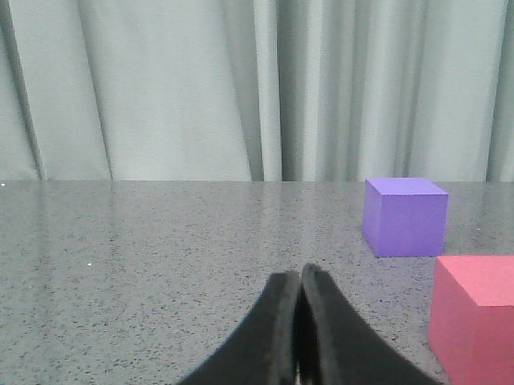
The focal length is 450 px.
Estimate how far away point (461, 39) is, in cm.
63.6
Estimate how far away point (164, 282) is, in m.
0.36
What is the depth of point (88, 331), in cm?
29.7
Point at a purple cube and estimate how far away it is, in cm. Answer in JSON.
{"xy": [403, 207], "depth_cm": 40.4}
